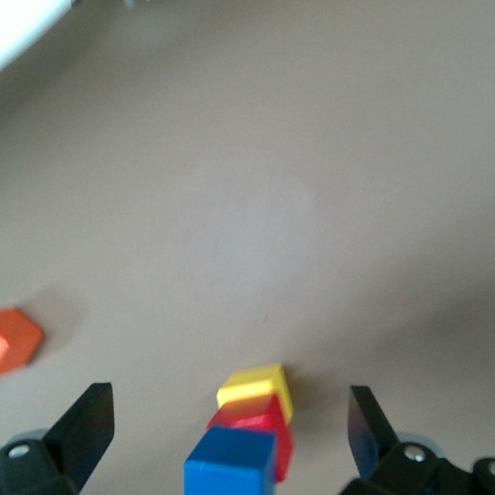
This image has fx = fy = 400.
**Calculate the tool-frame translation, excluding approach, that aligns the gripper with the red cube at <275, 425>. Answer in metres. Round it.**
The in-plane displacement from the gripper axis to the red cube at <275, 425> amounts to 0.02 metres right and 0.09 metres down.

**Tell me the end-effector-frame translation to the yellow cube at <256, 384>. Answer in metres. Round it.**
Go 0.01 metres right, 0.07 metres down and 0.16 metres forward.

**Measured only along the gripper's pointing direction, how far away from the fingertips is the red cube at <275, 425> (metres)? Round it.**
0.13 metres.

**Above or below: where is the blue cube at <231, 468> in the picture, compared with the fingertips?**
In the picture, the blue cube at <231, 468> is below the fingertips.

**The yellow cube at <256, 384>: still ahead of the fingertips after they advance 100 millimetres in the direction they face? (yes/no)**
Yes.

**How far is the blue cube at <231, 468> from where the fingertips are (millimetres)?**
104 millimetres.

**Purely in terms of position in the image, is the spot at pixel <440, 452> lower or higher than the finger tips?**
The spot at pixel <440, 452> is lower in the image.

